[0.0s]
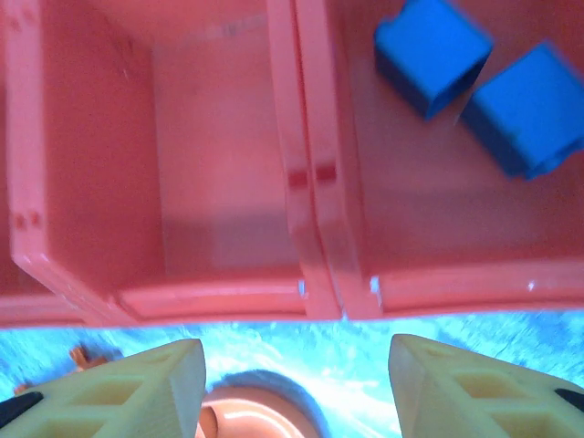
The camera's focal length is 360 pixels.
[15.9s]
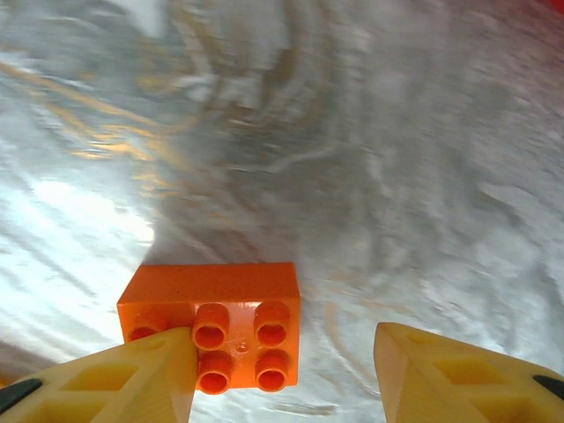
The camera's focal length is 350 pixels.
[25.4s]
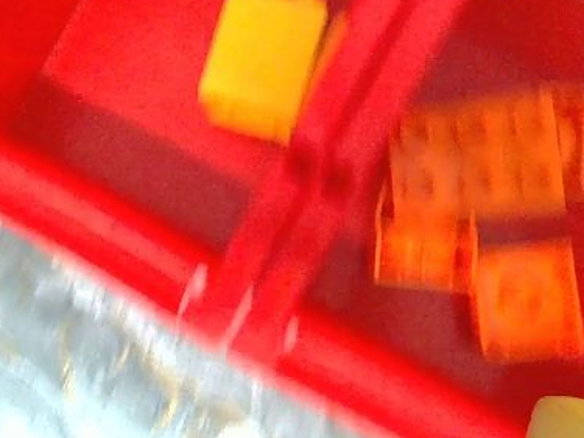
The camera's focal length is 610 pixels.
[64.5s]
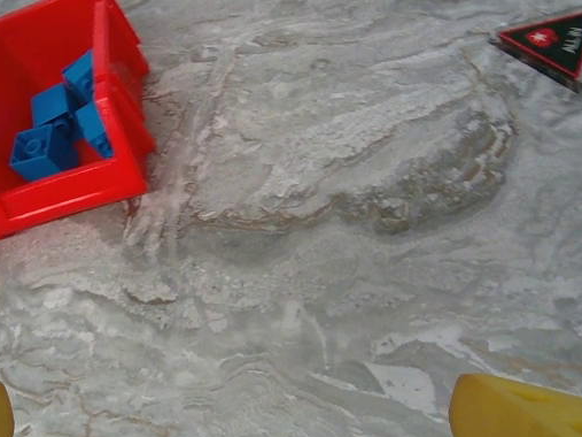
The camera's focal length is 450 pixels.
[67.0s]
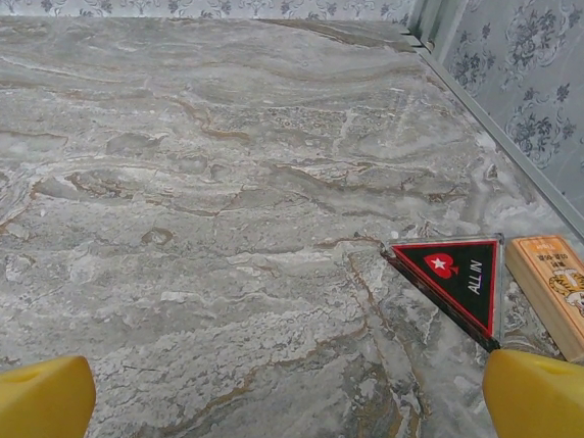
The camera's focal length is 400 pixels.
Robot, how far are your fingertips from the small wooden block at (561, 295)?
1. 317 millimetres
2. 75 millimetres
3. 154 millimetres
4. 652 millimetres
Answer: 3
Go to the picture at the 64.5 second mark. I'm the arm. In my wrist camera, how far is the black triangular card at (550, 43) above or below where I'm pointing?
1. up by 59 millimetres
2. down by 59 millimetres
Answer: 1
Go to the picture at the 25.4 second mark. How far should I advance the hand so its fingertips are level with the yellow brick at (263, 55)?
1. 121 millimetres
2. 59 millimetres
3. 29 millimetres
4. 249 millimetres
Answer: 1
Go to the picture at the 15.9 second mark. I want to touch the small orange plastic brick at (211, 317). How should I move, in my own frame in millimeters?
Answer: Left by 19 millimetres, then up by 10 millimetres, then back by 1 millimetre.
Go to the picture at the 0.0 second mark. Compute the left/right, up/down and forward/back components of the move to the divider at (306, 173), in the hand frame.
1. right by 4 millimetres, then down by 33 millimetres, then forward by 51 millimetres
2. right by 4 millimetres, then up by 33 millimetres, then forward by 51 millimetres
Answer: 2
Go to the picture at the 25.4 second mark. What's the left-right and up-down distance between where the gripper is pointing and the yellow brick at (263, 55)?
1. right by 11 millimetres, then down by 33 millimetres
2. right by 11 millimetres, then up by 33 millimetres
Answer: 2
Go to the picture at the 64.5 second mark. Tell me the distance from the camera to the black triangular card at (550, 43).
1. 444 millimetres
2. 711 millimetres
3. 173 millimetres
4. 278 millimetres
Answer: 4
